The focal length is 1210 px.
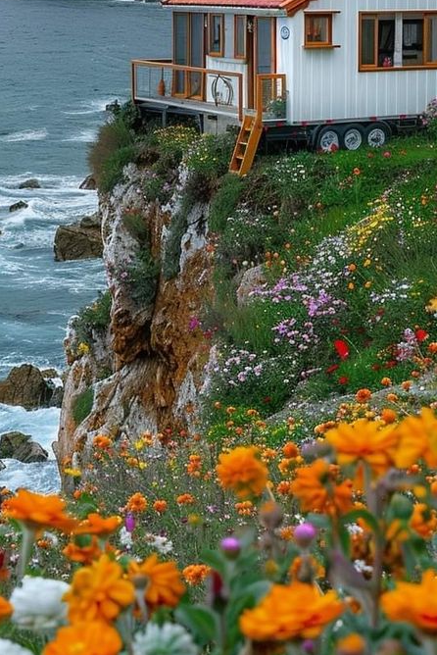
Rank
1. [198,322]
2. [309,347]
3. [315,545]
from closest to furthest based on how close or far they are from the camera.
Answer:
1. [315,545]
2. [309,347]
3. [198,322]

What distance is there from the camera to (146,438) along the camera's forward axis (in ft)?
29.9

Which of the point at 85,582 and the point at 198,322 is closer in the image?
the point at 85,582

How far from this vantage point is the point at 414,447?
82.0 inches

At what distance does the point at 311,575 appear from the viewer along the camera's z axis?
7.53 ft

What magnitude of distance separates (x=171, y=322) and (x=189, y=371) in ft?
5.75

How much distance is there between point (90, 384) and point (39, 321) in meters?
14.7

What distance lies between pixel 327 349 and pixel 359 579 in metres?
11.9

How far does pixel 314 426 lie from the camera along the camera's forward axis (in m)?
10.2

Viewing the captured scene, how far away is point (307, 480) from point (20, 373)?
28818 mm

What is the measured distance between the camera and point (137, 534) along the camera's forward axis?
222 inches

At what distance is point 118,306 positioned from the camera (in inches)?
791

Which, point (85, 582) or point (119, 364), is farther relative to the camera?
point (119, 364)

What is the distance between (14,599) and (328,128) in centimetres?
1910

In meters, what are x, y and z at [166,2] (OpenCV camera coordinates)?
(-1.06, -6.60, 24.13)

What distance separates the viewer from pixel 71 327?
23176 mm

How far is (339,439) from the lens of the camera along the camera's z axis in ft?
7.22

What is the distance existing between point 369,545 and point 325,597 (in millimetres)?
589

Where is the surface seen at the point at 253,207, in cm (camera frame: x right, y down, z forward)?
(53, -183, 1830)

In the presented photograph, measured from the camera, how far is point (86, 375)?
72.1 feet

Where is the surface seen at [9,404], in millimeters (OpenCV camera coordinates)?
(-5236, 1921, 30251)

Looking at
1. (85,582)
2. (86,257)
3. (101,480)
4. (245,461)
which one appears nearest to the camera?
(85,582)

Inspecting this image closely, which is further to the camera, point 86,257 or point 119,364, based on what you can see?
point 86,257
